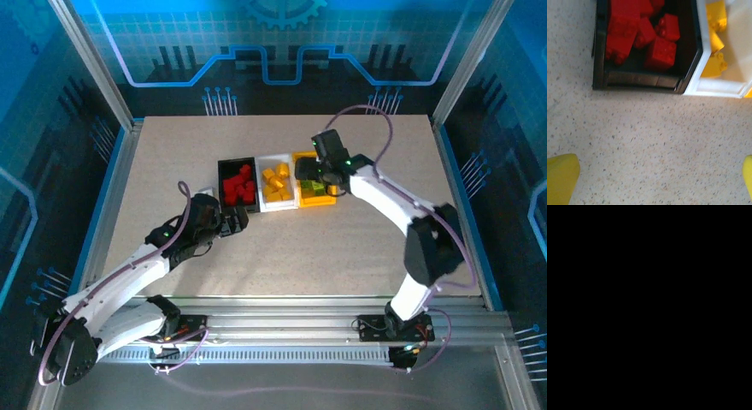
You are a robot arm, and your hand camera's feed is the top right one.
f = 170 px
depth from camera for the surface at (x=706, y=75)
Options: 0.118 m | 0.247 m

0.247 m

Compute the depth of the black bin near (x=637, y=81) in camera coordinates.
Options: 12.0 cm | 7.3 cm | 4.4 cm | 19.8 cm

19.8 cm

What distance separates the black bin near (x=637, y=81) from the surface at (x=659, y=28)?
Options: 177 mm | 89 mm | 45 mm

89 mm

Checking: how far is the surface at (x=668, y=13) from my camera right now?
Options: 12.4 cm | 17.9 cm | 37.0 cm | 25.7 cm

25.7 cm

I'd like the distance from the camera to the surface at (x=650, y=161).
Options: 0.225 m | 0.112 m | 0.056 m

0.225 m

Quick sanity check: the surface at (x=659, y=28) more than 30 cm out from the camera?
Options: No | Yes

No

